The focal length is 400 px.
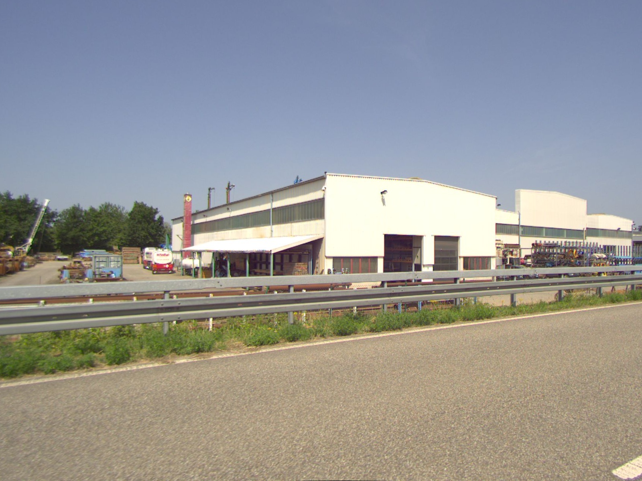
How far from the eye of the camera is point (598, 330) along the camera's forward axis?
647 cm

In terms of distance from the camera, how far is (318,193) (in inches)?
1169

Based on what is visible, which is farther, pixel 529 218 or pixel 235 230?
pixel 529 218

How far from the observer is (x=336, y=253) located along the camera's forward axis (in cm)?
2971

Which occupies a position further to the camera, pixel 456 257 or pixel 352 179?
pixel 456 257

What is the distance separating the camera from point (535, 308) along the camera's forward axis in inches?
328

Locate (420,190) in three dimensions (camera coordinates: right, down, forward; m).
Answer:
(8.64, -4.18, 34.02)

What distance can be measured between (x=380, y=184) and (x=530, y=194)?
38.6 metres

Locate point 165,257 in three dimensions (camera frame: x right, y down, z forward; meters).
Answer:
(-20.71, 2.13, 54.02)

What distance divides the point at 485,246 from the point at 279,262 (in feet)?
67.9

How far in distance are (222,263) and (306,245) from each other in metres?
14.5

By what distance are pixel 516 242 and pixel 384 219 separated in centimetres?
3238

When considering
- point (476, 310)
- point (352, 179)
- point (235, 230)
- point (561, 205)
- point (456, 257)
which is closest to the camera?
point (476, 310)

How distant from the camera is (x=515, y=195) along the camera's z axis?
2259 inches

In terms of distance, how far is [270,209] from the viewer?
36935 mm

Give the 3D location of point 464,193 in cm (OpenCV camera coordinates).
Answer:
(1370, -439, 3712)

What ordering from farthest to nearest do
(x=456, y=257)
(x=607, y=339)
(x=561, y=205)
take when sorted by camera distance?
(x=561, y=205), (x=456, y=257), (x=607, y=339)

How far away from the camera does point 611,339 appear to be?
5.78m

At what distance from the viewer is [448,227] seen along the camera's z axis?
35968mm

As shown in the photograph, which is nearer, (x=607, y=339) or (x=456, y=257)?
(x=607, y=339)

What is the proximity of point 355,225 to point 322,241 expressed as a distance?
3216 mm

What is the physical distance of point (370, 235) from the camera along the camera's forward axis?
31.2 meters

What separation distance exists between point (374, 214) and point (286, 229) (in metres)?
7.77
